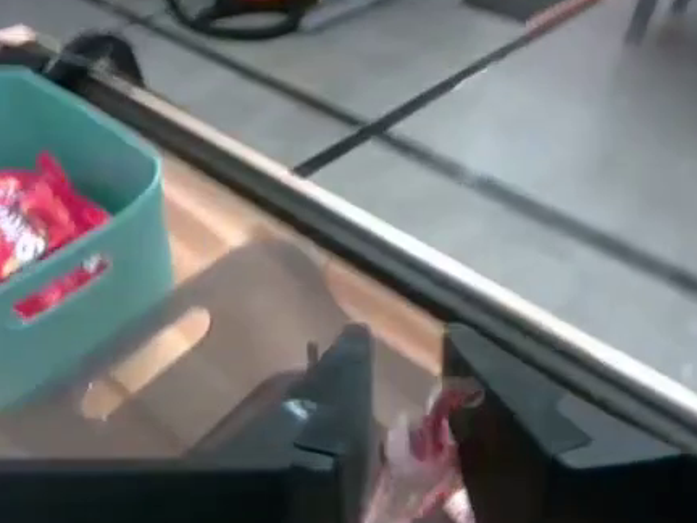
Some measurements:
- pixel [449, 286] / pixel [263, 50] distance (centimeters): 249
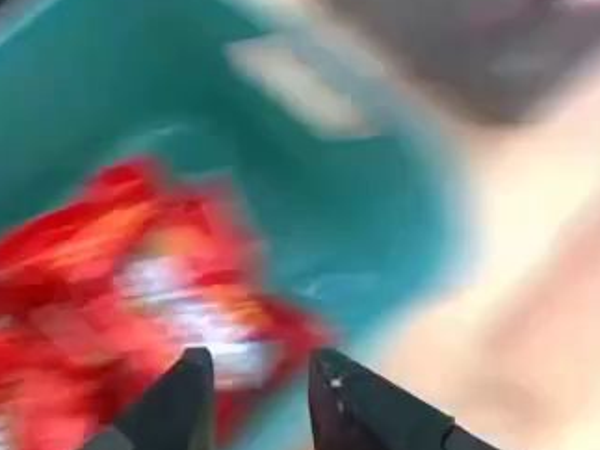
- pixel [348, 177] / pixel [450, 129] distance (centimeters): 7
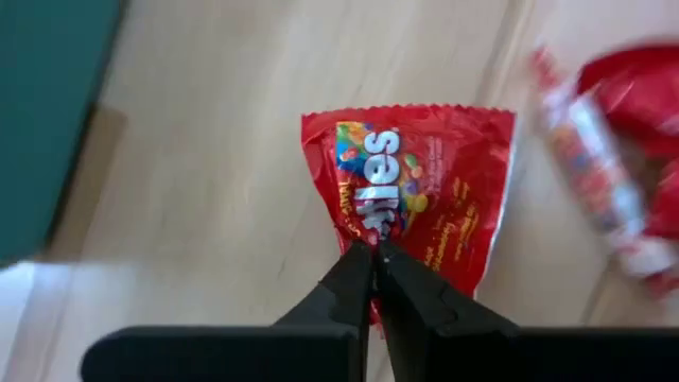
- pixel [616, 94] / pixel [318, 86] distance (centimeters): 10
